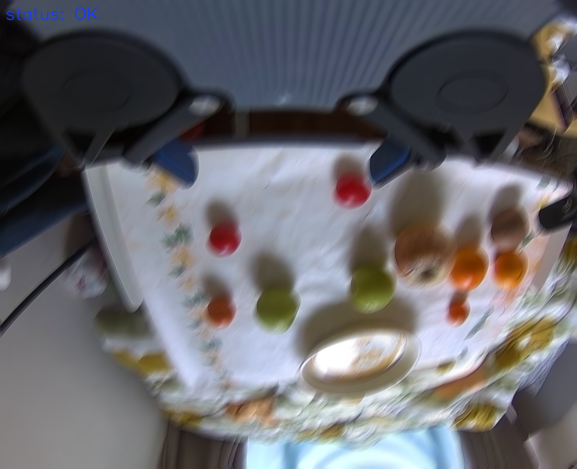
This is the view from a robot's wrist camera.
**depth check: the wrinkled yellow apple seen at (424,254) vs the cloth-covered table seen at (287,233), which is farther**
The cloth-covered table is farther.

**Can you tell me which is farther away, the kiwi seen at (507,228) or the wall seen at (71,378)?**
The wall, I'd say.

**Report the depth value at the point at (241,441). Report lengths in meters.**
It's about 1.228m away.

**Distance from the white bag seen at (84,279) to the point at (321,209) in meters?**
The distance is about 0.771m.

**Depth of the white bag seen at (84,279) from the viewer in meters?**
Looks like 0.655m.

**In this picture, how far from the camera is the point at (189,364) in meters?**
It's roughly 0.419m from the lens.

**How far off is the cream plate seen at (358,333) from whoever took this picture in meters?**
Depth: 0.332m.

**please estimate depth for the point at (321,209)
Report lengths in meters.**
0.273m or so.

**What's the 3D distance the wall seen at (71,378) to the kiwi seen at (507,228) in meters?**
Just about 1.084m.

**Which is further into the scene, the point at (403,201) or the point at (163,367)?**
The point at (163,367) lies farther out.

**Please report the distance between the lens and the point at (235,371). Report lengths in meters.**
Its depth is about 0.433m.

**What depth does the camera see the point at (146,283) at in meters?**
The depth is 0.313m.

